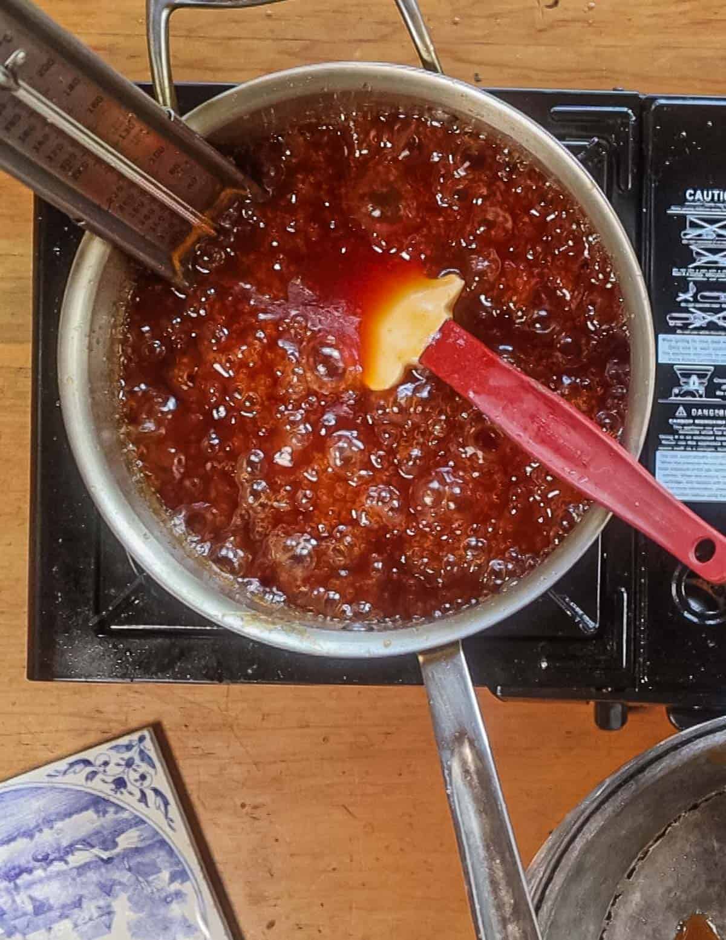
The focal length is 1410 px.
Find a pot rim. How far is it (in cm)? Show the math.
Position in the image: (185, 574)
Edges: (209, 617), (495, 100)
Apparent span = sqrt((495 - 209)^2 + (617 - 100)^2) = 591 px
Actual span ≈ 25.3 cm
Depth = focal length * actual span / apparent span = 1410 * 25.3 / 591 = 60.4 cm
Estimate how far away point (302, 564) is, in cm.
63.6
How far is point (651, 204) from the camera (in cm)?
67.8
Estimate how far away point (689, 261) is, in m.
0.68
